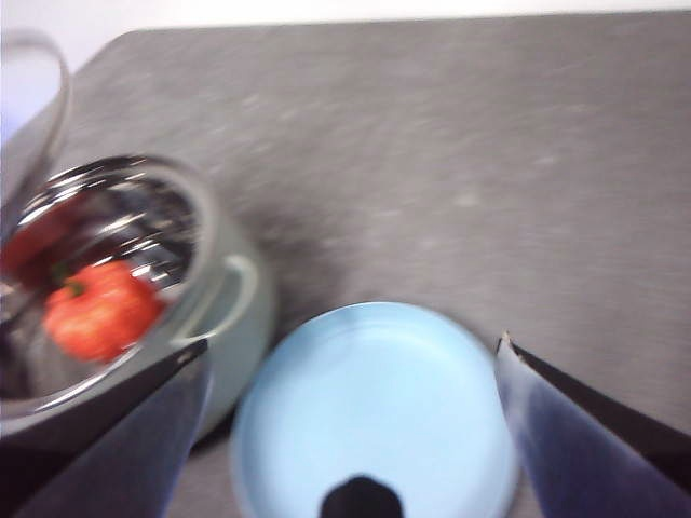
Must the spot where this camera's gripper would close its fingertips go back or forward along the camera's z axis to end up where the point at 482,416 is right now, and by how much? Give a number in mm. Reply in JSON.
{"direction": "forward", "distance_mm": 210}

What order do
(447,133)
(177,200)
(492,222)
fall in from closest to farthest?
(177,200)
(492,222)
(447,133)

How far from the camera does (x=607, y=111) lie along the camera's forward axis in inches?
19.62

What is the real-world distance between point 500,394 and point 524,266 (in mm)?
310

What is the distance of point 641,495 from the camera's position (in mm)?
76

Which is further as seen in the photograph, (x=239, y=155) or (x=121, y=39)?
(x=121, y=39)

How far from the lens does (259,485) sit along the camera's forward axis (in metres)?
0.35

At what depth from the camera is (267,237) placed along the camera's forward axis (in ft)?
1.68

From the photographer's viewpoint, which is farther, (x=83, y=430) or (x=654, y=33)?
(x=654, y=33)

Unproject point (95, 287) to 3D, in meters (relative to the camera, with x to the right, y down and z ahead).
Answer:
(-0.199, 0.023, 0.377)

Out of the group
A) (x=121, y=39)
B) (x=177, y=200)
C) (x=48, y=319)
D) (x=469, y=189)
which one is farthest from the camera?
(x=121, y=39)

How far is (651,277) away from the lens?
380mm

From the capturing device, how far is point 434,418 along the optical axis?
35.5cm

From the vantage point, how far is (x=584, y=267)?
400 millimetres

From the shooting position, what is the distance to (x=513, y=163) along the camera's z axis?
19.22 inches

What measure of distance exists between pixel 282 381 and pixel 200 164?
34.2 centimetres

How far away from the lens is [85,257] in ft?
1.44

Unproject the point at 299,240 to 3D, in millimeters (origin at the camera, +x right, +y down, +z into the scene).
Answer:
(-56, -18, 498)

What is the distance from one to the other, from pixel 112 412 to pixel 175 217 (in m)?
0.37

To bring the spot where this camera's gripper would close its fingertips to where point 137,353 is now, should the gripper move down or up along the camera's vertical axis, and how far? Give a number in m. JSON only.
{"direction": "down", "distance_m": 0.032}

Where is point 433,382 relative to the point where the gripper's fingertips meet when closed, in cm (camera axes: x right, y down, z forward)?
(6.0, 6.9, 23.7)

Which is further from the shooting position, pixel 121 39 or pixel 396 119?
pixel 121 39

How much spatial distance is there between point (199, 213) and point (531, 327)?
10.60 inches

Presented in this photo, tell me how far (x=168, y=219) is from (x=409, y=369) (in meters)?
0.25

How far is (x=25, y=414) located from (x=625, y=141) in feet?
1.73

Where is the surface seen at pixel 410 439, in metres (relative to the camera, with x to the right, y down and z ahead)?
(0.041, 0.131, 0.350)

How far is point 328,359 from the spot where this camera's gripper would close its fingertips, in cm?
27.6
